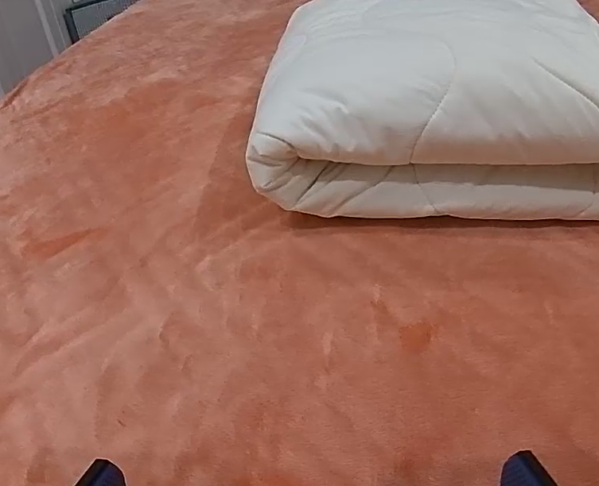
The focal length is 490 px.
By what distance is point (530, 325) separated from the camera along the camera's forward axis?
0.20 m

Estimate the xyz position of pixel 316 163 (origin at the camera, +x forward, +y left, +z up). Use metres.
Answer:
(0.252, -0.008, 0.041)

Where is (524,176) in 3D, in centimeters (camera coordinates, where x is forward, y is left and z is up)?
(23.9, -11.7, 3.8)

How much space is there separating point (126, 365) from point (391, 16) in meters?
0.25

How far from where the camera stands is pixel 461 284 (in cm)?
22.7

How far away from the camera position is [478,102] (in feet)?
0.71

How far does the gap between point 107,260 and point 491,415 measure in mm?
224

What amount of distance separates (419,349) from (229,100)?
12.88 inches

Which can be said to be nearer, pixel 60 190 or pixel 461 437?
pixel 461 437

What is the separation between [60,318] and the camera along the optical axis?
24.4 cm

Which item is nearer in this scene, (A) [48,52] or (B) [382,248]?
(B) [382,248]

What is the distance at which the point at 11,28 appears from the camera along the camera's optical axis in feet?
4.44

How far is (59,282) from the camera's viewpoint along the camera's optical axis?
269 mm

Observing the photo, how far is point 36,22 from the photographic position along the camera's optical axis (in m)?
1.48

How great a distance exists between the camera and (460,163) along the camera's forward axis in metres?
0.24

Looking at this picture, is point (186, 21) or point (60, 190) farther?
point (186, 21)

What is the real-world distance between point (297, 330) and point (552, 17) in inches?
9.75
